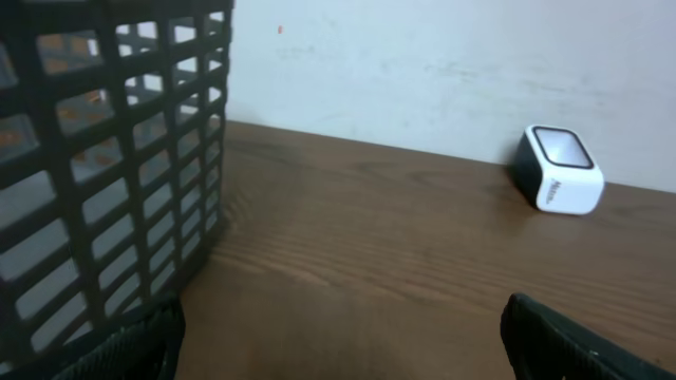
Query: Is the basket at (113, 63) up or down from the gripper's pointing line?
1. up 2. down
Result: 1
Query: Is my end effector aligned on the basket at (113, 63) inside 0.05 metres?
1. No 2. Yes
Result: 1
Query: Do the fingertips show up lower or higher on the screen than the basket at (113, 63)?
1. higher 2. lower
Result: 2
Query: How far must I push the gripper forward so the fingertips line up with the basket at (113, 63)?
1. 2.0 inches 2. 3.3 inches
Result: 2
